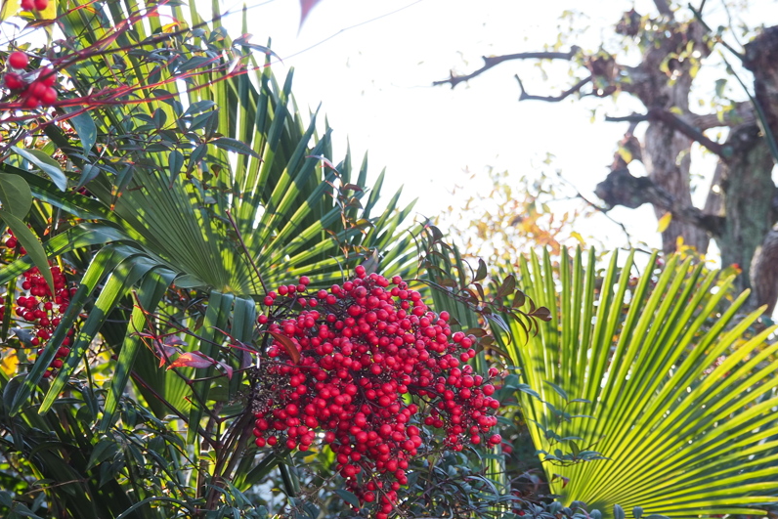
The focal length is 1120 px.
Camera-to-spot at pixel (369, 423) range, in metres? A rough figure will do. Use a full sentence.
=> The spot at pixel (369, 423) appears at a camera distance of 1.3 m.
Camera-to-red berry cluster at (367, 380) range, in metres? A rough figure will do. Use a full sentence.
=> The red berry cluster at (367, 380) appears at a camera distance of 1.3 m.
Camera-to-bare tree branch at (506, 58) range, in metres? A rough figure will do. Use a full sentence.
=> The bare tree branch at (506, 58) appears at a camera distance of 4.3 m.
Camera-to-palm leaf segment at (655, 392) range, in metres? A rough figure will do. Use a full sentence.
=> The palm leaf segment at (655, 392) appears at a camera distance of 1.9 m.
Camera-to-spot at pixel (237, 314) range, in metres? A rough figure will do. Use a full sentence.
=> The spot at pixel (237, 314) appears at a camera distance of 1.4 m.
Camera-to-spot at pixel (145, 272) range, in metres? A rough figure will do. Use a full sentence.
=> The spot at pixel (145, 272) appears at a camera distance of 1.4 m.
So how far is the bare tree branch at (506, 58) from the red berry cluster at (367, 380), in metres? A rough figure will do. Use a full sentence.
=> Taking depth into account, the bare tree branch at (506, 58) and the red berry cluster at (367, 380) are 3.3 m apart.
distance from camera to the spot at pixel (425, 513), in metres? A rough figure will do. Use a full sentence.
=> Relative to the camera, the spot at pixel (425, 513) sits at a depth of 1.5 m.
